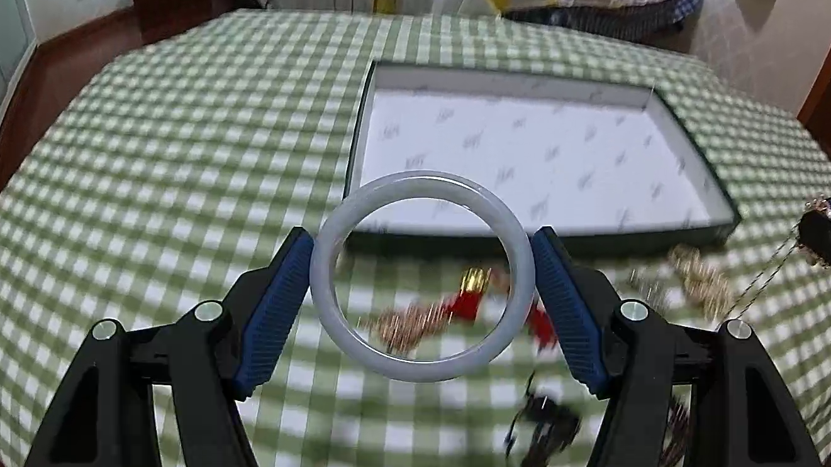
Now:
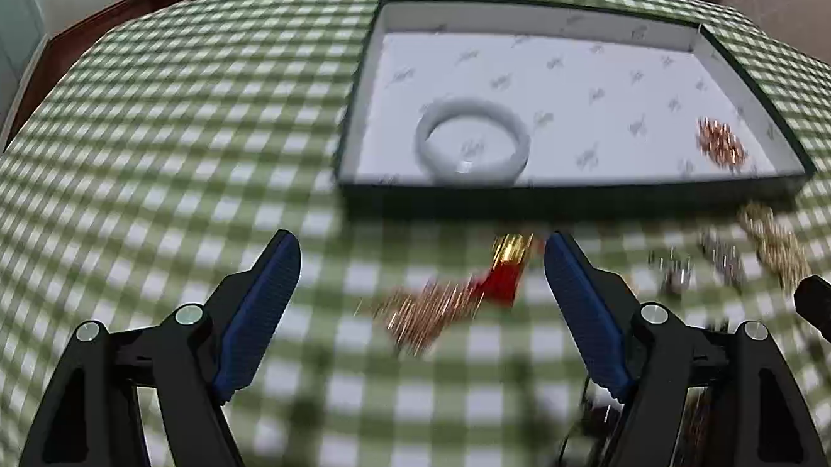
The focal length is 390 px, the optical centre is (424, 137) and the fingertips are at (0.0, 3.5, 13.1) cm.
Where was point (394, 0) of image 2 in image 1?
[383, 65]
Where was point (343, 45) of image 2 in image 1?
[338, 101]
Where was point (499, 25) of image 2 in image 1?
[473, 88]
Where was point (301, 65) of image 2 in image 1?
[302, 117]
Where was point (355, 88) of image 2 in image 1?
[354, 143]
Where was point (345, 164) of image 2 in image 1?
[345, 205]
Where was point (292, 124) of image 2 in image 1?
[299, 172]
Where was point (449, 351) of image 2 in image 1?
[426, 355]
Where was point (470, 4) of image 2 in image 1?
[449, 71]
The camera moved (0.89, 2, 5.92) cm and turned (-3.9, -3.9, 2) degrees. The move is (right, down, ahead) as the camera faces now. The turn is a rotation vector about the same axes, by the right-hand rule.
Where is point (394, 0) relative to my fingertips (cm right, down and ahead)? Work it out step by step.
In image 1: (383, 65)
Lens distortion: too large to triangulate
Estimated depth ~ 32.9 cm
Right of the camera ~ -2.6 cm
Down from the camera ~ -12.1 cm
From the fingertips = (right, down, depth) - fingertips = (-2.6, -12.1, 32.9) - (0.0, 3.5, 13.1) = (-2.6, -15.6, 19.8) cm
If I closed now, would that point be between the fingertips? no
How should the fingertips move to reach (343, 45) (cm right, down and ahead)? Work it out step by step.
In image 1: (338, 101)
Lens distortion: too large to triangulate
Estimated depth ~ 33.3 cm
Right of the camera ~ -7.2 cm
Down from the camera ~ -8.1 cm
From the fingertips = (right, down, depth) - fingertips = (-7.2, -8.1, 33.3) - (0.0, 3.5, 13.1) = (-7.2, -11.6, 20.2) cm
If I closed now, would that point be between the fingertips? no
